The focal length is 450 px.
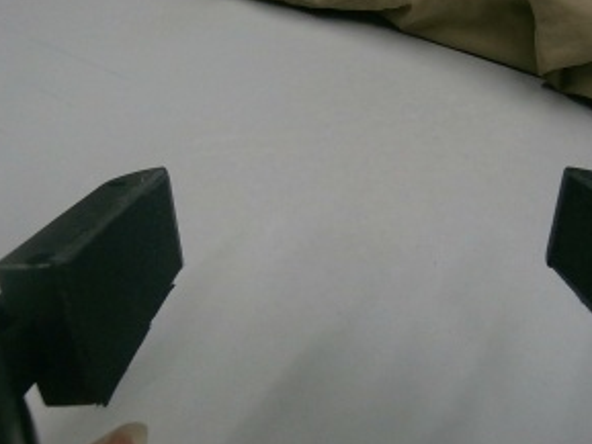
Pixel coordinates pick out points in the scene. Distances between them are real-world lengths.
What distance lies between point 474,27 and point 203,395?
240 millimetres

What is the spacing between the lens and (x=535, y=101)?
0.729 ft

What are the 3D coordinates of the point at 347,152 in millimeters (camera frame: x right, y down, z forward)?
(23, -31, 196)

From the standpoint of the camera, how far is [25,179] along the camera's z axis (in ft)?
0.62

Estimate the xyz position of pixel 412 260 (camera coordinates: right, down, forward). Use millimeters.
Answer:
(41, 14, 153)

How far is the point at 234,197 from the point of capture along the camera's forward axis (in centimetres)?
17.9

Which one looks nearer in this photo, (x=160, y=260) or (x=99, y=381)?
(x=99, y=381)

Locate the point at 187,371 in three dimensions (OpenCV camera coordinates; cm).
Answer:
(-3.0, 4.2, 13.0)

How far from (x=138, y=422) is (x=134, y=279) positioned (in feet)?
0.18

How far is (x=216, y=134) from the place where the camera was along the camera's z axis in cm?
20.8

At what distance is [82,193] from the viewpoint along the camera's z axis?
183mm

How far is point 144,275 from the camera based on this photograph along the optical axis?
8.9cm

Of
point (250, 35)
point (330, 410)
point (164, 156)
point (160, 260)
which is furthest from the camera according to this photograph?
point (250, 35)

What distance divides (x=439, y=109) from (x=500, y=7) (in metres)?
0.07

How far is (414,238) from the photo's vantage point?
0.525 ft

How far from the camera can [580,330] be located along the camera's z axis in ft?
0.43

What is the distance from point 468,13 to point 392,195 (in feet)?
0.46

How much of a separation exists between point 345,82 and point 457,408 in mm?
174

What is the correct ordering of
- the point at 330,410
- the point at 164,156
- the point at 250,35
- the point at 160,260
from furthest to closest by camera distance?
the point at 250,35
the point at 164,156
the point at 330,410
the point at 160,260

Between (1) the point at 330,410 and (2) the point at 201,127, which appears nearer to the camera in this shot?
(1) the point at 330,410

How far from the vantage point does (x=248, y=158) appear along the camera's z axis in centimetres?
19.5

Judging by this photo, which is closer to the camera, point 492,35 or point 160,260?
point 160,260

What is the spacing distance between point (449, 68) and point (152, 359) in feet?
0.71
